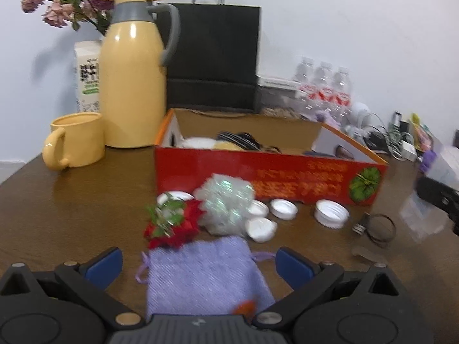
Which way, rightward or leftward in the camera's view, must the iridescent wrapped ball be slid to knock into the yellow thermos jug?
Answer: leftward
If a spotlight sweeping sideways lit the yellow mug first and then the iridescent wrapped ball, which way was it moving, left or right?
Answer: right
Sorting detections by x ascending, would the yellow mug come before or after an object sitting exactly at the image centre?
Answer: before
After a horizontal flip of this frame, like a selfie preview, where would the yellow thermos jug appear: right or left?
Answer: right
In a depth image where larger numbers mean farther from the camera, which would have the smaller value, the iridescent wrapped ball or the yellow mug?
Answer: the iridescent wrapped ball
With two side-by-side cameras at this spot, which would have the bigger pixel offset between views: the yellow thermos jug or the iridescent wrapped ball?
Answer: the iridescent wrapped ball
